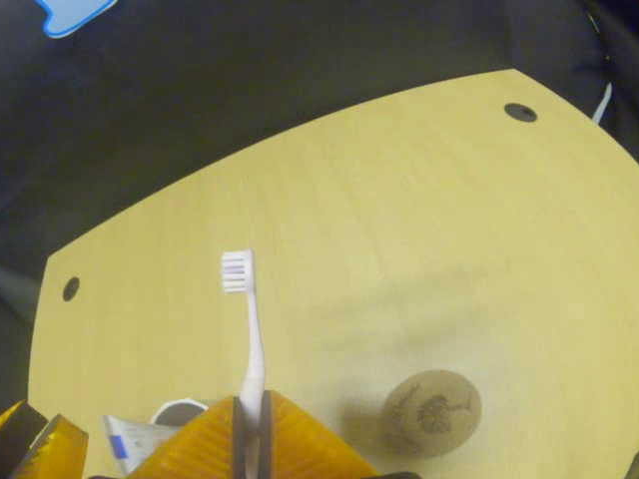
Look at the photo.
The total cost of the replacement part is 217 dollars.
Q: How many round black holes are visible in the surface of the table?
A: Two
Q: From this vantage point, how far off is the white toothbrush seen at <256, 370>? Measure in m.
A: 0.141 metres
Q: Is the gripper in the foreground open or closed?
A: Closed
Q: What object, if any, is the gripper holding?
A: A white toothbrush
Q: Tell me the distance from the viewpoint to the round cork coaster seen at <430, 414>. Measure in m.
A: 0.234 metres
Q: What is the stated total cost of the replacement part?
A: 217 dollars
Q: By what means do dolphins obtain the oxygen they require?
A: Dolphins breathe air at the surface through a blowhole and use lungs.
